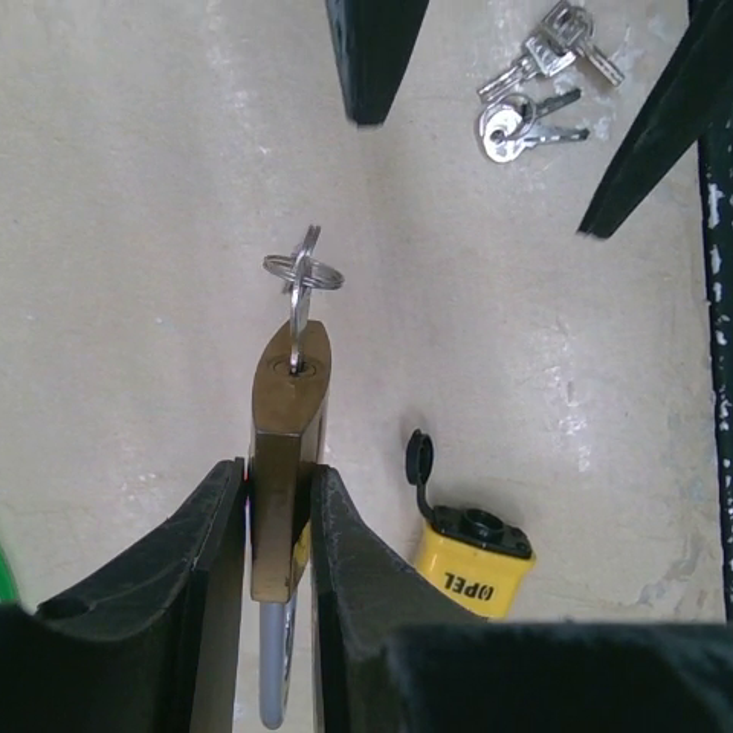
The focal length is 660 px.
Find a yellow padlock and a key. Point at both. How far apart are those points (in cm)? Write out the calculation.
Yellow padlock: at (477, 558), depth: about 27.9 cm
Key: at (512, 130), depth: about 27.2 cm
Difference across the image: about 18.0 cm
Depth difference = 27.9 - 27.2 = 0.7 cm
Straight-line distance = sqrt(difference across the image^2 + depth difference^2) = sqrt(18.0^2 + 0.7^2) = 18.0 cm
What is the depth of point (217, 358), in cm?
29.3
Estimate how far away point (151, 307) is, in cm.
28.9
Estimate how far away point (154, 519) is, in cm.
30.8
